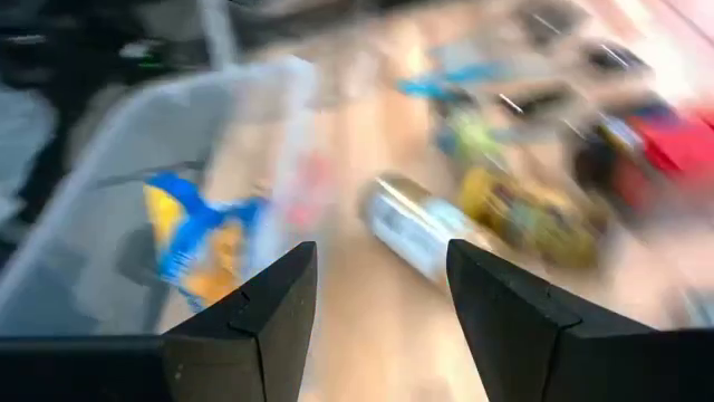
Tell the distance of the fingers tips to the yellow-and-blue ramen packet @ (204, 232). 151 mm.
